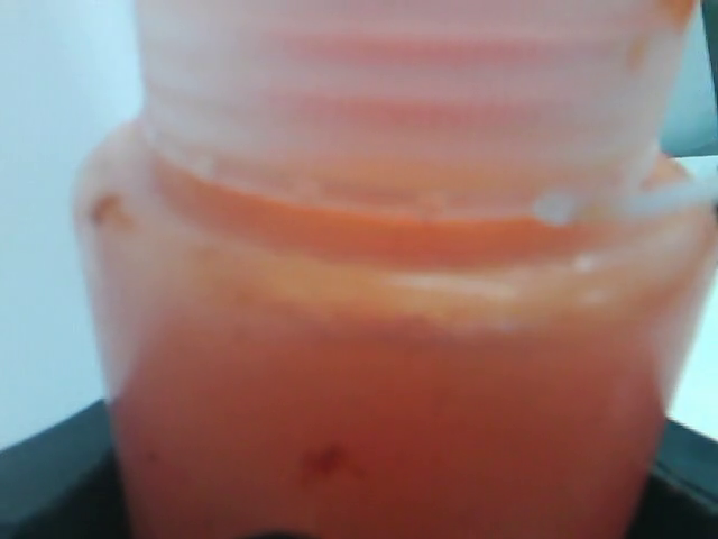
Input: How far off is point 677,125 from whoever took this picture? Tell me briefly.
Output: 75.6 centimeters or so.
